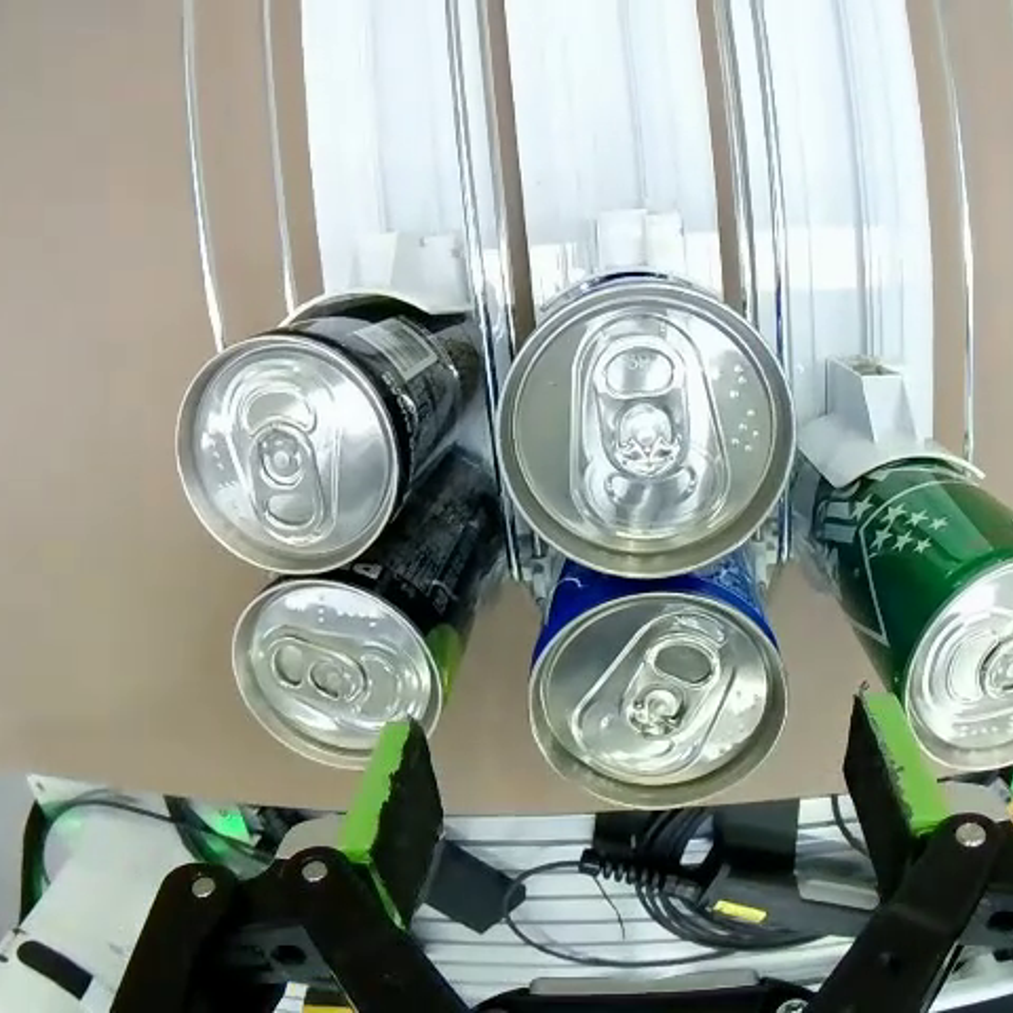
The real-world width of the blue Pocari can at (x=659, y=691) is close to 4.9 cm.
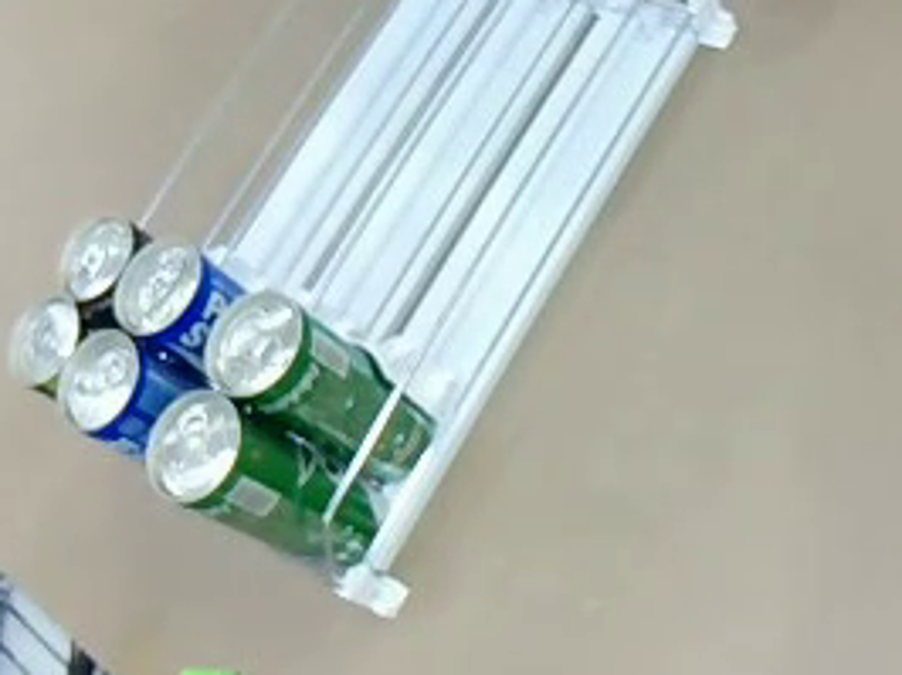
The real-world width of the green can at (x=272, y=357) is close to 4.8 cm.
